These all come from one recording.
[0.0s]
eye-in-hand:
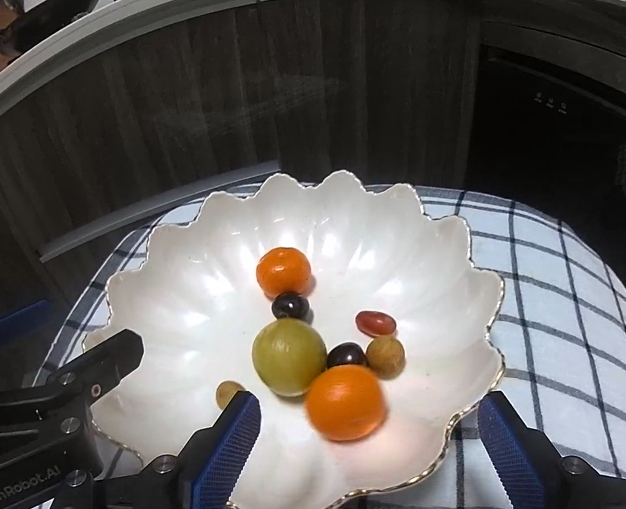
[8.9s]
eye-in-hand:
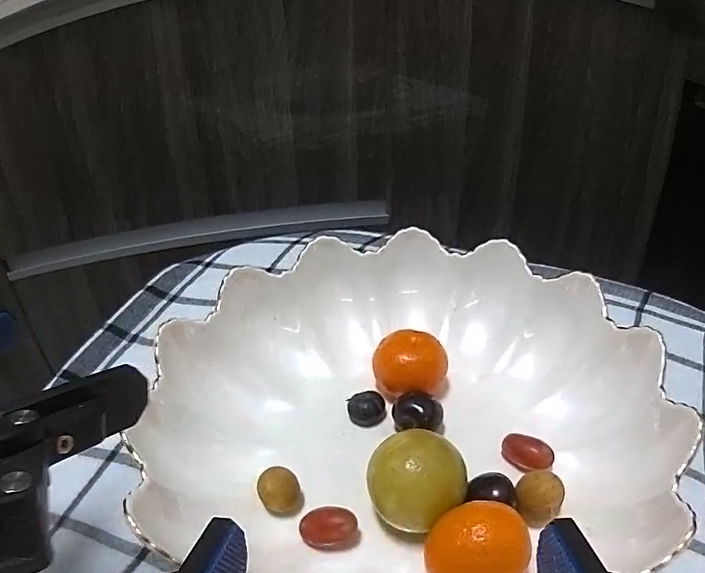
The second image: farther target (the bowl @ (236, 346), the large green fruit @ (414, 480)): The bowl.
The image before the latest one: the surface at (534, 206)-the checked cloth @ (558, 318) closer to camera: The checked cloth @ (558, 318).
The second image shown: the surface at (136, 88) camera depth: 55.7 cm.
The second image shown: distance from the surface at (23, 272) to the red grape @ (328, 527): 67.7 cm.
